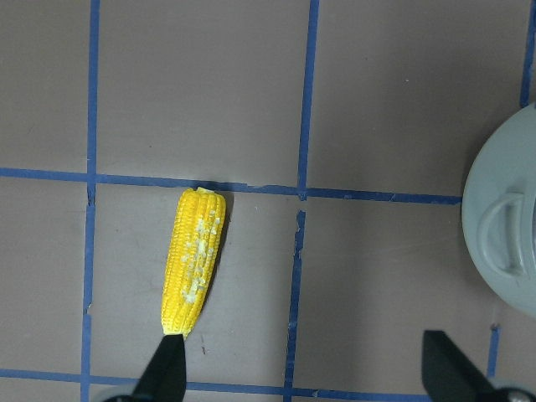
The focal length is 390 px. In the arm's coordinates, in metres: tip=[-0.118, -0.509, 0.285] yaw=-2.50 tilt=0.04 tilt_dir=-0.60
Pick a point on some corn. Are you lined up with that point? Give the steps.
Corn: at (196, 234)
Where the gripper would land: (284, 235)
Error right in the image ≈ -0.091 m
Error up in the image ≈ 0.010 m
Image right, in the arm's axes = (cos(yaw), sin(yaw)) = (cos(-2.50), sin(-2.50)) = (-0.801, -0.598)
Image up, in the arm's axes = (-sin(yaw), cos(yaw)) = (0.598, -0.801)
Move = error right × image right + error up × image up = -0.091 × (-0.801, -0.598) + 0.010 × (0.598, -0.801) = (0.079, 0.046) m
Target = tip + move = (-0.118, -0.509) + (0.079, 0.046) = (-0.039, -0.463) m
Length of the move = √(0.079² + 0.046²) = 0.091 m
Lined up (within 0.02 m)? 0.091 ≥ 0.02, so no
